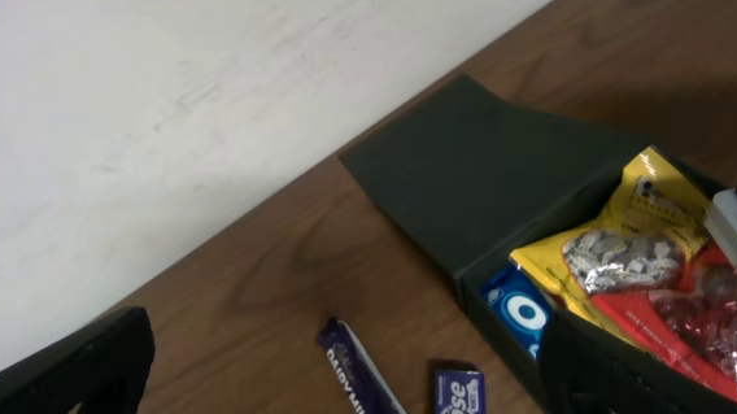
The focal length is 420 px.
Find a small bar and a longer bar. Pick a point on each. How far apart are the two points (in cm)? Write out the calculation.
Small bar: at (456, 392), depth ≈ 32.8 cm
Longer bar: at (352, 375), depth ≈ 35.4 cm
Offset across the image ≈ 8.1 cm
Depth offset = 35.4 − 32.8 = 2.6 cm
Distance = √(offset across the image² + depth offset²) = √(8.1² + 2.6²) = 8.5 cm
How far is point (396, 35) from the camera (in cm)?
53.0
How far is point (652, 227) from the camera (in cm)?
32.6
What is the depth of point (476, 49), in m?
0.611
